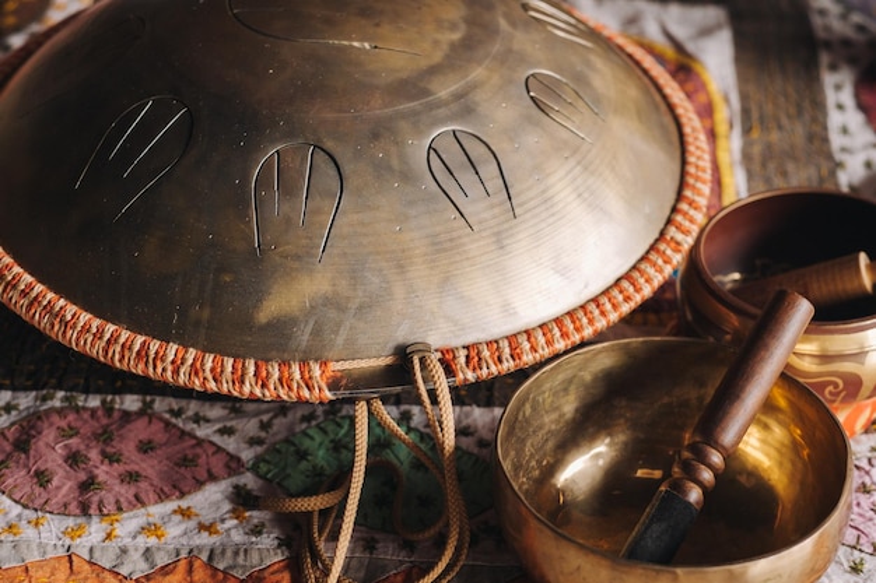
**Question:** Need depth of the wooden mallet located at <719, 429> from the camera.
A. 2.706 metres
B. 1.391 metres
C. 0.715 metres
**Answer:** C

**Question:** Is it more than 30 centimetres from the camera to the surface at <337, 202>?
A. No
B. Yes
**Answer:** B

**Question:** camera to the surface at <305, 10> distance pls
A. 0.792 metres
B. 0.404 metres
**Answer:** A

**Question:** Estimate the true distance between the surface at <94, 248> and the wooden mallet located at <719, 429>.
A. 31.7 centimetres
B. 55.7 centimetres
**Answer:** A

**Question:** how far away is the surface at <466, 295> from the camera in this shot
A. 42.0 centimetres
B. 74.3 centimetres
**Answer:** B

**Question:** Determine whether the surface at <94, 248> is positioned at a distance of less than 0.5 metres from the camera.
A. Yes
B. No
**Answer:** B

